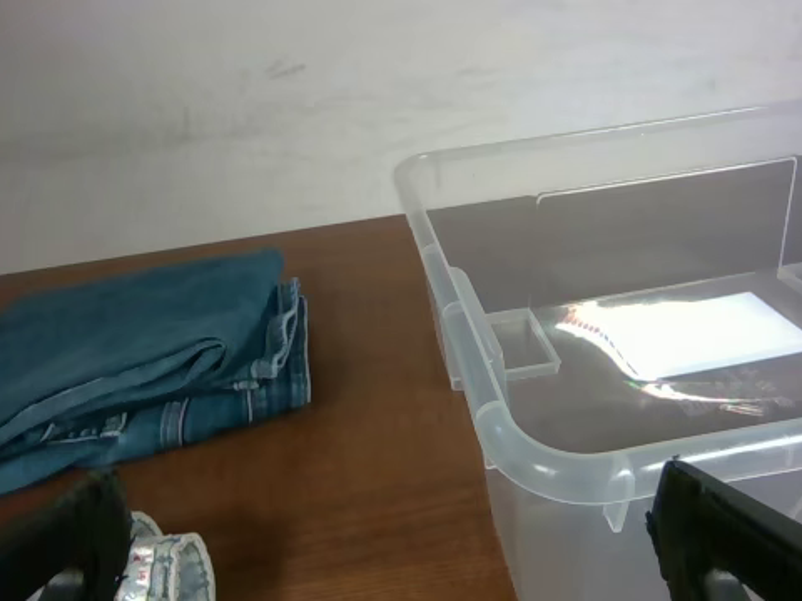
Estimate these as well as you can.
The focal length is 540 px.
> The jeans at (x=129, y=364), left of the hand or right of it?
left
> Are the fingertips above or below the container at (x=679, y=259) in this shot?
below
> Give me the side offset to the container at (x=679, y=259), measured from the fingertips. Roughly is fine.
right 22 cm
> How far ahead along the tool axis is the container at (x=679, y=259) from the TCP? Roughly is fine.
32 cm
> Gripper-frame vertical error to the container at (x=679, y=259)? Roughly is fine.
down 8 cm
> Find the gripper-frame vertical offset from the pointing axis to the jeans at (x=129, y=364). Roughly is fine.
down 11 cm
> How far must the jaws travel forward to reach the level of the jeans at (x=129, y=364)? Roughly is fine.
20 cm
